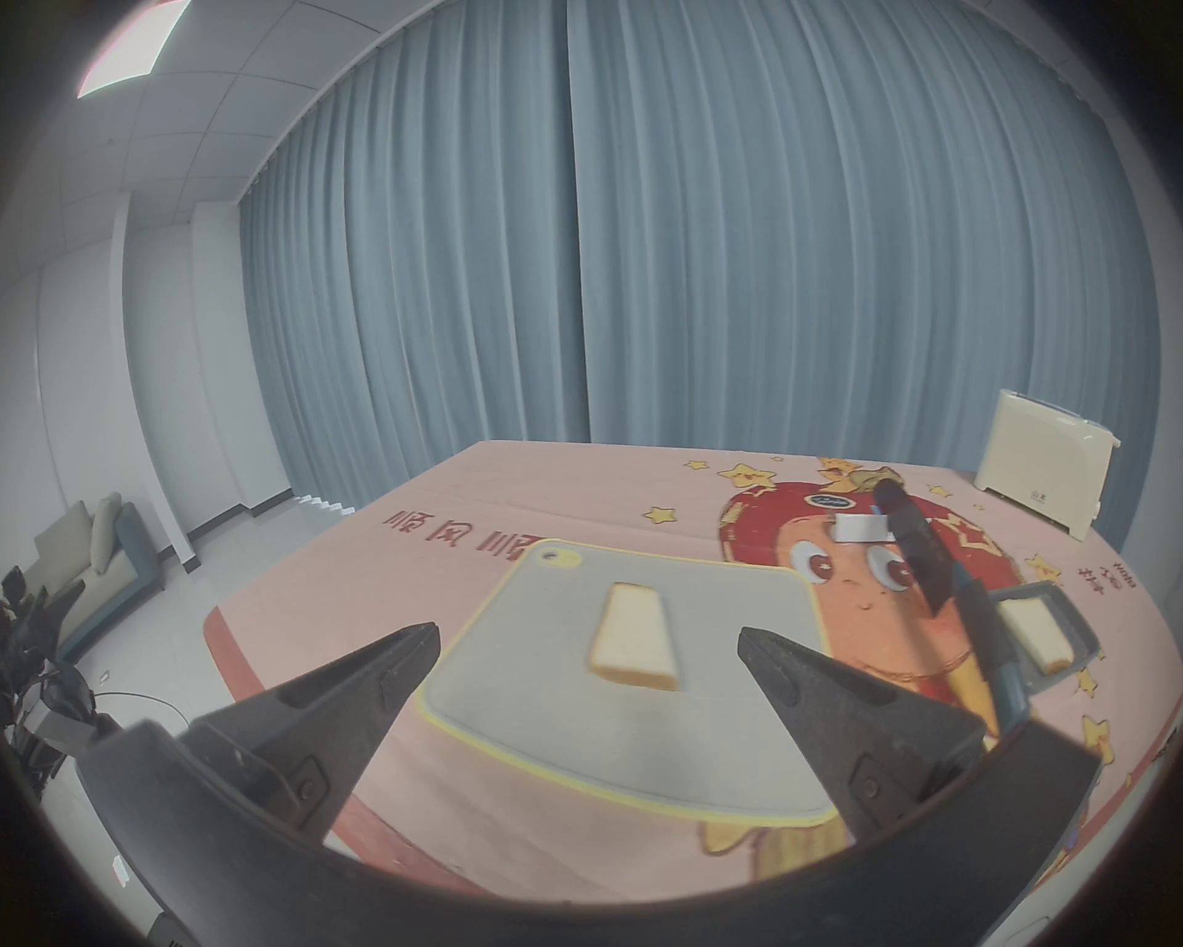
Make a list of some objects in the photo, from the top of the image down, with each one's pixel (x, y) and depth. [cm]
1. bread slice: [632, 644]; 18.8 cm
2. grey cutting board: [518, 685]; 17.6 cm

